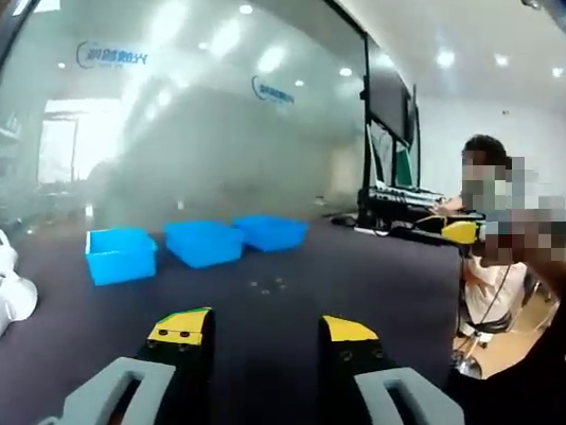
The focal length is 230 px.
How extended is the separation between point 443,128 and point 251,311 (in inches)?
152.49

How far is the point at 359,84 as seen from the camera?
1.409 m

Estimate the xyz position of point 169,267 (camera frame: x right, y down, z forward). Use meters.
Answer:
(-0.199, 0.096, 0.351)

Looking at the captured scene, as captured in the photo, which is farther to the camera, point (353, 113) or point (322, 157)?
point (353, 113)

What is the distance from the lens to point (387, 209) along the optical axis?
794mm

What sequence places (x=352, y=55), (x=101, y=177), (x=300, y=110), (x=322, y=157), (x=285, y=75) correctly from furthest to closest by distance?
(x=352, y=55), (x=322, y=157), (x=300, y=110), (x=285, y=75), (x=101, y=177)

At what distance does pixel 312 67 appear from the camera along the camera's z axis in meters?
0.991

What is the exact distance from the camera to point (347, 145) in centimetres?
132.4

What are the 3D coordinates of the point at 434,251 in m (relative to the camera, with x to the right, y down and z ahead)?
(0.416, 0.103, 0.510)

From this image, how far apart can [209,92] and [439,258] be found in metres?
0.827

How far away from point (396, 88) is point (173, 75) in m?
0.985

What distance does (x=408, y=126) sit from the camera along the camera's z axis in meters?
1.077

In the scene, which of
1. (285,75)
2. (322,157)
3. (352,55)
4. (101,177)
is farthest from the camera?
(352,55)

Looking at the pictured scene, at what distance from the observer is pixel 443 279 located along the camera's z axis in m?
0.334

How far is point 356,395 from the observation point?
0.047 metres

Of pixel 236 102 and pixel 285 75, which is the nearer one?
pixel 236 102

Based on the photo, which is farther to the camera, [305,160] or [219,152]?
[305,160]

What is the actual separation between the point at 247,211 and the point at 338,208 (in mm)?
691

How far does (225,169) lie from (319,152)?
22.17 inches

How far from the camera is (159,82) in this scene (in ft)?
1.660

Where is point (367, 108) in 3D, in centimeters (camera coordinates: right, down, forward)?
(29.1, -35.4, 67.4)

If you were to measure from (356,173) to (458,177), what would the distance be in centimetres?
240.6

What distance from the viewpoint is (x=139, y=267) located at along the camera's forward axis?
0.284 metres
